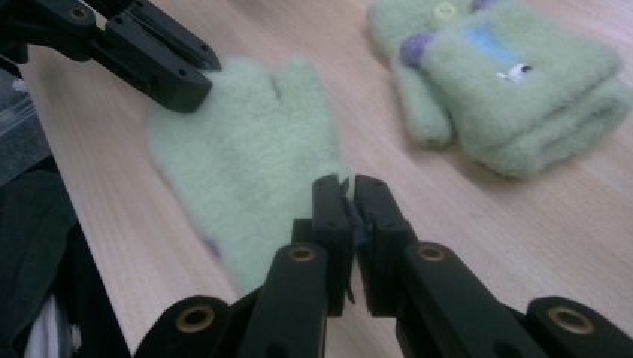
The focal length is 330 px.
Input: As seen in the photo, which lies farther from the camera: the mitten @ column 247, row 149 or the spot at column 70, row 124?
Output: The spot at column 70, row 124.
Input: How far does the camera sit from the spot at column 309, row 243? Answer in mm.
Output: Approximately 73 mm.
Input: depth from camera for the spot at column 465, row 175
Answer in mm.
Output: Approximately 139 mm.
Input: Say how far the mitten @ column 247, row 149 is from the spot at column 456, row 123. Answer in mm.
Output: Approximately 87 mm.
Input: Please tell me the depth of the spot at column 547, row 223 as seen from the camera. Answer in mm.
Output: Approximately 126 mm.
Input: Work out how far the spot at column 474, row 194 is from the camera's viewpoint. Answer in mm.
Output: Approximately 135 mm.
